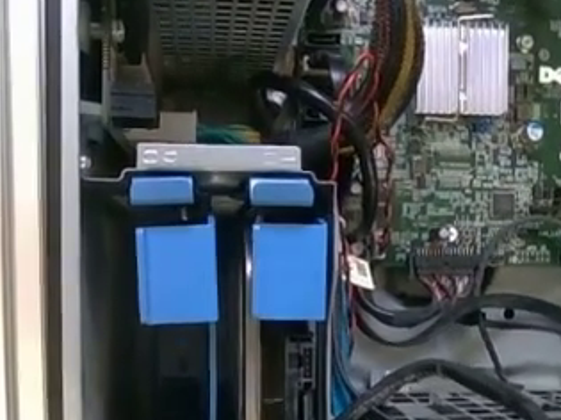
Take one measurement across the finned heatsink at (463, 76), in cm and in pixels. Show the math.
True size ≈ 4.2 cm
Edge pixels: (461, 115), (466, 26)
Size in pixels = √((466 − 461)² + (115 − 26)²) = 89 px
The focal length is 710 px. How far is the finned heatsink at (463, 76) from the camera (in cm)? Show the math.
Depth = focal length × true size ÷ size in pixels = 710 × 4.2 ÷ 89 = 33.5 cm
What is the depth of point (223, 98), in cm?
31.7
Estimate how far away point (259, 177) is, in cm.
19.2
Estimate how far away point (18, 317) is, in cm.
32.7
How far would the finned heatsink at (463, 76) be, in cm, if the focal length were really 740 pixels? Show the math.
Depth = focal length × true size ÷ size in pixels = 740 × 4.2 ÷ 89 = 34.9 cm
